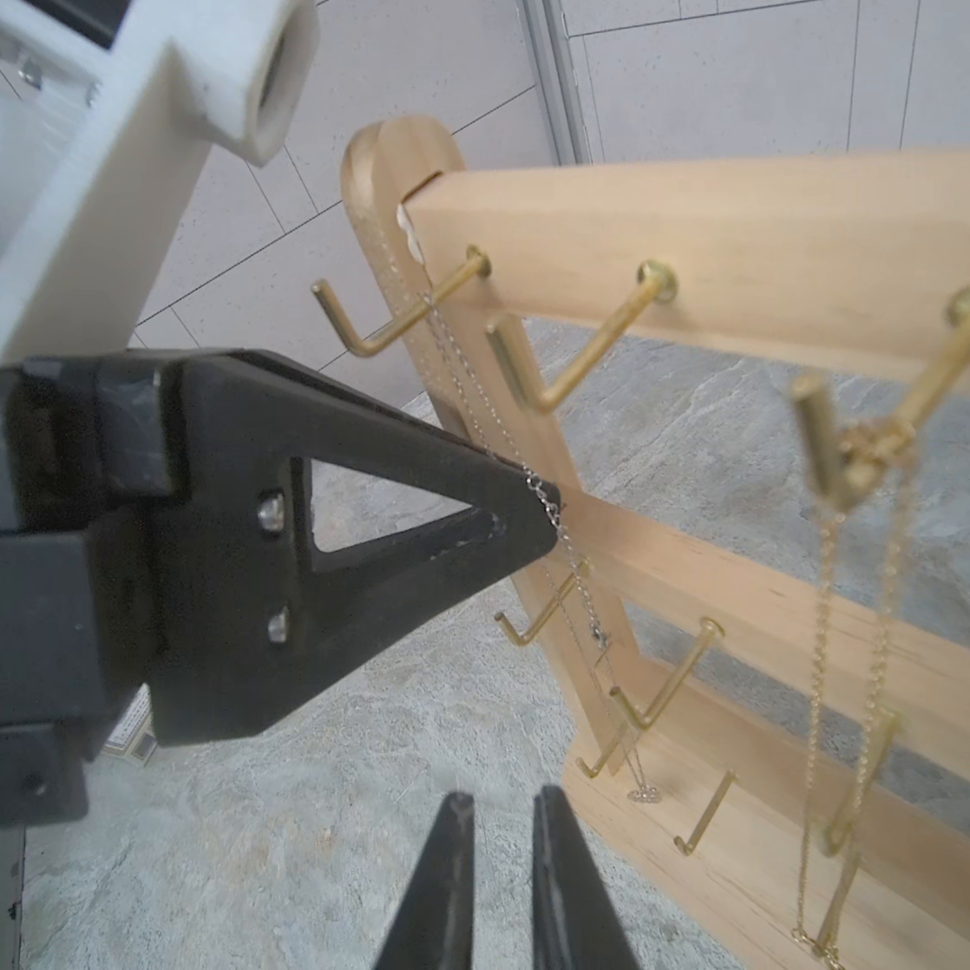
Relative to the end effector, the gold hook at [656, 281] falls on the right.
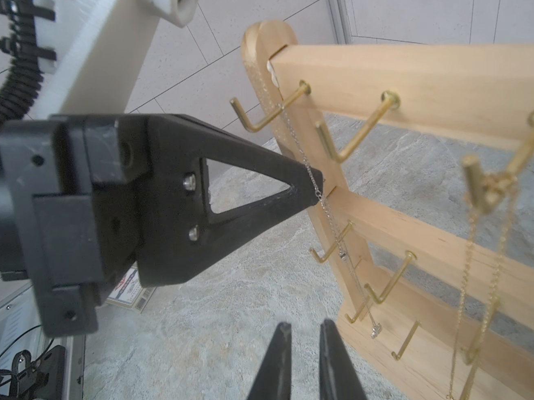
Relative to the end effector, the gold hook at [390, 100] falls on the right.
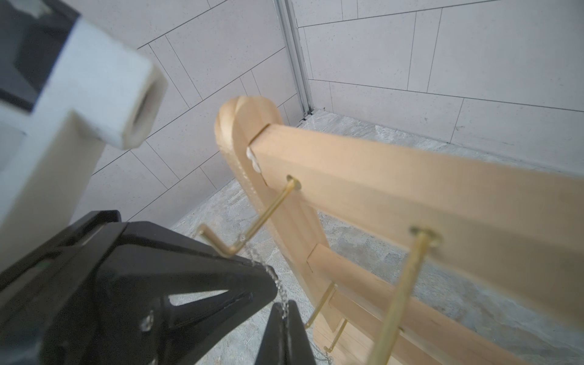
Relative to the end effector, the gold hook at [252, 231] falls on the left.
